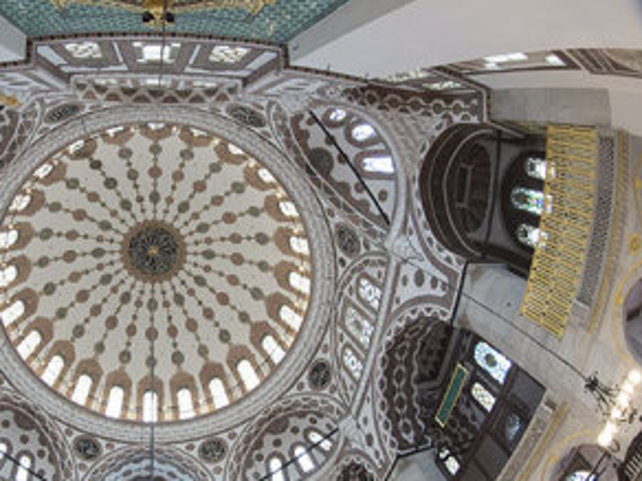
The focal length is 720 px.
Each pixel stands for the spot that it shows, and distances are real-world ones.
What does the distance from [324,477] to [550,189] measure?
23.4ft

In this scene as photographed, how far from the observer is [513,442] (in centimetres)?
1067

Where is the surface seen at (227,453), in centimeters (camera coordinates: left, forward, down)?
(182, 1427, 423)

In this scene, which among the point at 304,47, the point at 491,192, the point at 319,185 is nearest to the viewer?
the point at 304,47

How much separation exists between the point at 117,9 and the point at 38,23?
69 cm

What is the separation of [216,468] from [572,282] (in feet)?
26.0

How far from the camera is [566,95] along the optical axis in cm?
767

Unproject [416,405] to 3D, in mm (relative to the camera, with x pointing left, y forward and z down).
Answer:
(-1530, 12600, 2732)

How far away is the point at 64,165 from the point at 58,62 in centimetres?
730

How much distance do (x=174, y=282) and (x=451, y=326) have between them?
6.06 m

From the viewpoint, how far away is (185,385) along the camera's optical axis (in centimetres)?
1497

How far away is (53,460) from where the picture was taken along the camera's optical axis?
13.5 metres

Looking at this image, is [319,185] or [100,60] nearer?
[100,60]

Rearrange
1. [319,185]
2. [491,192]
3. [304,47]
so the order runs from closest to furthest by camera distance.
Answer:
[304,47]
[491,192]
[319,185]

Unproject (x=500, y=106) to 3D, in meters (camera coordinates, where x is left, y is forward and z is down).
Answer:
(-1.88, 8.49, -1.45)

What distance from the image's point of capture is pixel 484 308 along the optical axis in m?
11.3

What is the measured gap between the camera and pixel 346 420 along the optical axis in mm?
13859

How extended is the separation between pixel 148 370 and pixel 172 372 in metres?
0.51

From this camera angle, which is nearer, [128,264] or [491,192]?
[491,192]

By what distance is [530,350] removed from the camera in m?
10.4

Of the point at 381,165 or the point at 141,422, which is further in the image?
the point at 141,422

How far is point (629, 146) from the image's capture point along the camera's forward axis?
8.81 metres

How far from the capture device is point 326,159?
41.8 feet
